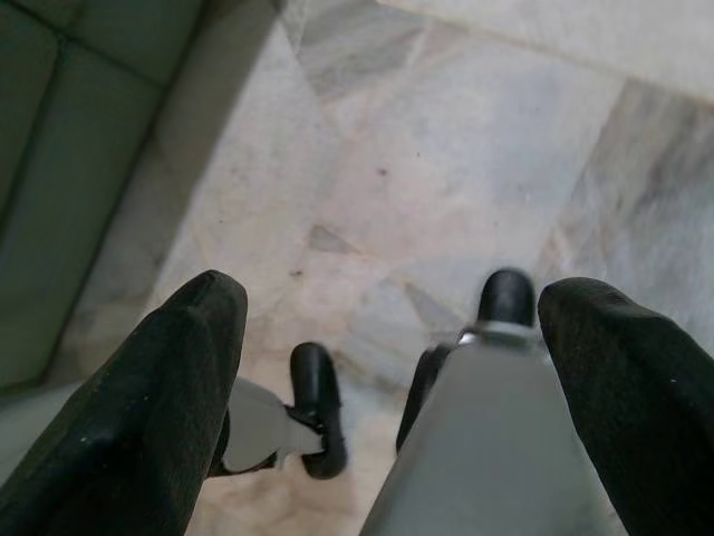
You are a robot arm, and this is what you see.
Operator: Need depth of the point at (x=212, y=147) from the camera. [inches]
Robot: Approximately 30.2 inches.
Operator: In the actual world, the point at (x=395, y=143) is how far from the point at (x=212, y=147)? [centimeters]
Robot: 31.9 centimeters or so.
